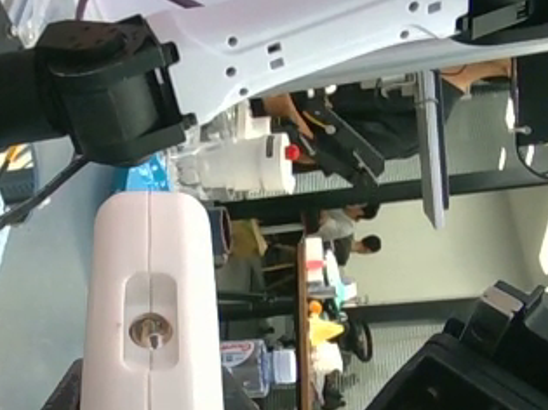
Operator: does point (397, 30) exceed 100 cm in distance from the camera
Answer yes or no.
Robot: No.
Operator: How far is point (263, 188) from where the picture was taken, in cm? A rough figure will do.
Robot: 102 cm.
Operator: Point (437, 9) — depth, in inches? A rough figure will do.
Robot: 18 in.
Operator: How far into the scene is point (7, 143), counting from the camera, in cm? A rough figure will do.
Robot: 45 cm.
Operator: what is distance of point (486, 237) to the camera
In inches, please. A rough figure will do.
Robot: 178 in.
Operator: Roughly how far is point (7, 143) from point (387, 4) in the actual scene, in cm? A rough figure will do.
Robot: 26 cm.
